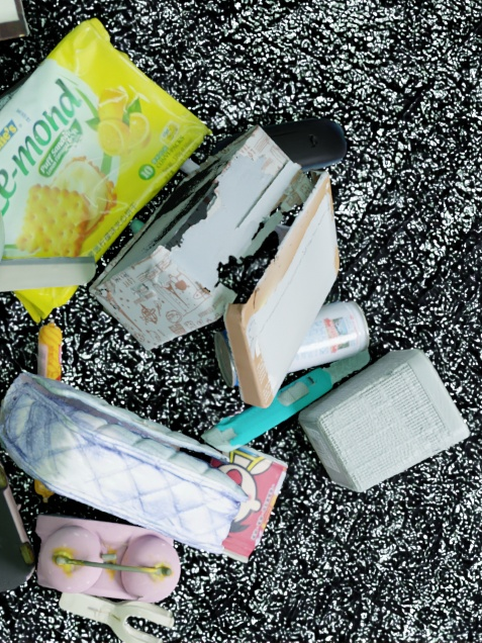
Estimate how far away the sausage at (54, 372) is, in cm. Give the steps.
Edges: (50, 321), (47, 500)
Real span across the line of sight ≈ 16.2 cm
Apparent span = √((50 − 47)² + (500 − 321)²) = 179 px
Focal length ≈ 930 px
Distance from the camera = focal length × real span ÷ apparent span = 930 × 16.2 ÷ 179 = 84.2 cm
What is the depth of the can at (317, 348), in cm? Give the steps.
Edges: (216, 361), (367, 324)
Real span across the line of sight ≈ 14.4 cm
Apparent span = √((367 − 216)² + (361 − 324)²) = 155 px
Distance from the camera = focal length × real span ÷ apparent span = 930 × 14.4 ÷ 155 = 86.4 cm
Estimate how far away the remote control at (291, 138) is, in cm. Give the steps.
Edges: (211, 152), (345, 135)
Real span across the line of sight ≈ 13.1 cm
Apparent span = √((345 − 211)² + (152 − 135)²) = 135 px
Distance from the camera = focal length × real span ÷ apparent span = 930 × 13.1 ÷ 135 = 90.2 cm
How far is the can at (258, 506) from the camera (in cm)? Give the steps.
Edges: (244, 446), (244, 562)
Real span across the line of sight ≈ 10.4 cm
Apparent span = 562 − 446 = 116 px
Distance from the camera = focal length × real span ÷ apparent span = 930 × 10.4 ÷ 116 = 83.4 cm
